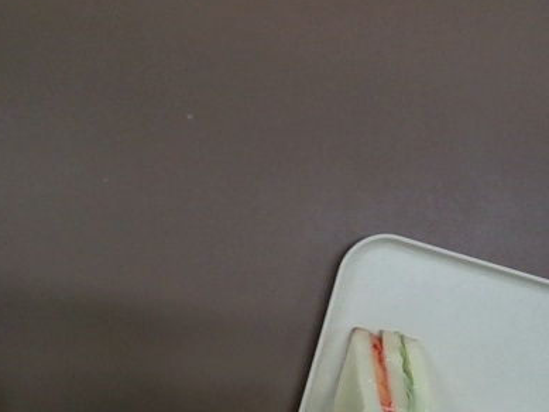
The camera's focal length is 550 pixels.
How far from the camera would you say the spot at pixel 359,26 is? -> about 40.1 centimetres
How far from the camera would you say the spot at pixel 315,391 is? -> about 37.0 centimetres
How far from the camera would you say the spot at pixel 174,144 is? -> about 39.5 centimetres
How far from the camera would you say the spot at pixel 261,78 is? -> about 39.9 centimetres
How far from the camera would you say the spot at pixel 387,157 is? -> about 39.0 centimetres
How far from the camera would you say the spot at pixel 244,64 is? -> about 40.0 centimetres
